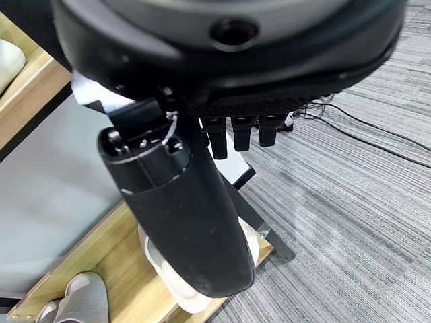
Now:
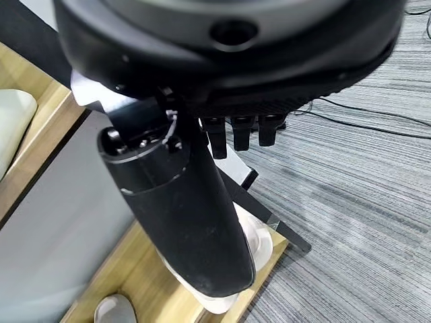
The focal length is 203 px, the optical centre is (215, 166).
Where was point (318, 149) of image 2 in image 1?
[320, 158]
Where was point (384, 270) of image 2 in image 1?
[362, 292]
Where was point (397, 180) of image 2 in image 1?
[394, 205]
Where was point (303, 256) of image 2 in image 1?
[285, 263]
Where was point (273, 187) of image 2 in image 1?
[268, 189]
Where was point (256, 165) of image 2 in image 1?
[255, 163]
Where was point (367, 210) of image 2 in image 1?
[357, 229]
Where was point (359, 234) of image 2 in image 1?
[345, 252]
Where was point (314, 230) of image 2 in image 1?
[301, 239]
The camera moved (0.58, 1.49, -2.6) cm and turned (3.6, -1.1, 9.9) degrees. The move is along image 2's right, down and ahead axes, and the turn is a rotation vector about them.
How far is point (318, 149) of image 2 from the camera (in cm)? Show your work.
Same point in image 1: (320, 158)
Lens distortion: small
Corrected for the turn = (320, 158) rotated by (-3.6, 1.1, -9.9) degrees = (323, 152)
Disparity in x = 323 − 318 = 5 px, too small to triangulate
Depth by eye ≈ 72.2 cm
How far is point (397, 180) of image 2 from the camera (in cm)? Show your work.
Same point in image 1: (394, 205)
Lens distortion: small
Corrected for the turn = (394, 205) rotated by (-3.6, 1.1, -9.9) degrees = (408, 186)
Disparity in x = 408 − 397 = 11 px
Pixels from centre = 408 − 215 = 193 px
Depth = (focal length × move right − pixels from centre × move ahead) ÷ disparity = (203 × 0.58 − 193 × (-2.6)) ÷ 11 = (117.74 − (-501.8)) ÷ 11 = 619.54 ÷ 11 = 56.3 cm
